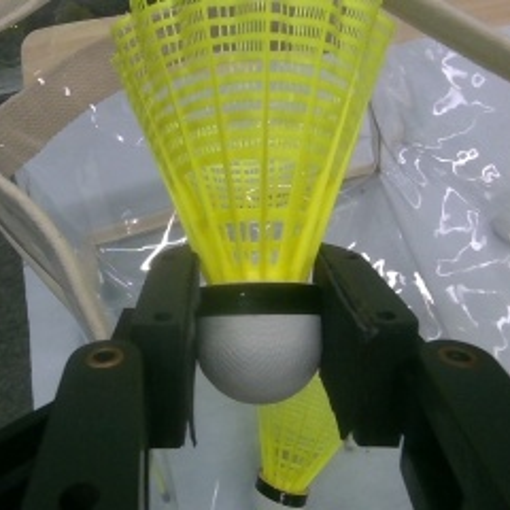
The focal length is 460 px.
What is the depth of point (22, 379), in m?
0.957
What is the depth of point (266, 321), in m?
0.087
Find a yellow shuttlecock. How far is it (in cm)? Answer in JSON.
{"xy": [298, 430], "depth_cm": 22.6}
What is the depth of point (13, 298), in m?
1.019
